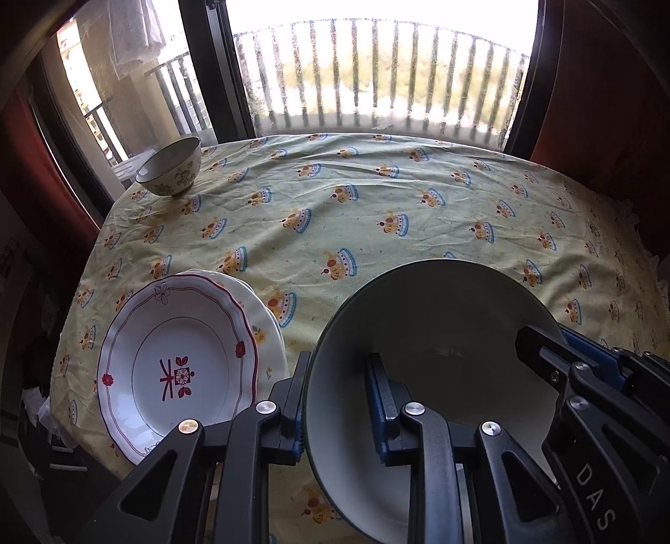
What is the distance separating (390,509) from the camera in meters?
0.077

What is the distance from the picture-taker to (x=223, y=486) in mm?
44

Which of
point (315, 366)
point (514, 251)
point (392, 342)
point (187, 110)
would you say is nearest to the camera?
point (315, 366)

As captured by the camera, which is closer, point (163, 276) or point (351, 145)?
point (163, 276)

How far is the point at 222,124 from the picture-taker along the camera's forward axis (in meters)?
0.505

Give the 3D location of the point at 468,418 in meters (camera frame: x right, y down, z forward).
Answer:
(0.069, 0.067, 0.112)

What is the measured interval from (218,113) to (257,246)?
49.0 centimetres

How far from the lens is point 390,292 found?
0.353 feet

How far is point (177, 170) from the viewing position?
0.960 feet

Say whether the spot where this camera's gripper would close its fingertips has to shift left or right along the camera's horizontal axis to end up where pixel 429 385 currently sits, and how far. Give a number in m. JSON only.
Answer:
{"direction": "right", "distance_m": 0.047}

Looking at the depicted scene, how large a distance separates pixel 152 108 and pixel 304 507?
8.965 feet

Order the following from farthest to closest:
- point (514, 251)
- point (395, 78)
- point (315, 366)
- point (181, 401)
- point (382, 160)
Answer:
point (395, 78) > point (382, 160) > point (514, 251) > point (181, 401) > point (315, 366)

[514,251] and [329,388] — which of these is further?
[514,251]

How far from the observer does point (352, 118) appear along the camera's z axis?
172.7cm

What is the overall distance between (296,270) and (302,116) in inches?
81.30

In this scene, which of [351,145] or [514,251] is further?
[351,145]

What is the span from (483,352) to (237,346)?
161 millimetres

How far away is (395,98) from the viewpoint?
59.97 inches

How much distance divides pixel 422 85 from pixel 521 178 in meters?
1.707

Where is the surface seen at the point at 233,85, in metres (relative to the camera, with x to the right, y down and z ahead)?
(-0.259, -0.515, 0.444)

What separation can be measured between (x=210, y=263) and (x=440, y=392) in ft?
0.872

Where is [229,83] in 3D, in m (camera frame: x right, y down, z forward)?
(-0.262, -0.504, 0.427)

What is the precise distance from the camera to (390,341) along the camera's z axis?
0.113 metres

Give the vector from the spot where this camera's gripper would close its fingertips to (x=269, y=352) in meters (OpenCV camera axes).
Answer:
(-0.049, 0.009, 0.048)

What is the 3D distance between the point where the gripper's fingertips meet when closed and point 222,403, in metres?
0.112

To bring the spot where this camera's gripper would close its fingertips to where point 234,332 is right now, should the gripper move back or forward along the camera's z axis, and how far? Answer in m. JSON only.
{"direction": "forward", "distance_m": 0.051}

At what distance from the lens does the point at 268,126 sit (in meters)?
1.830
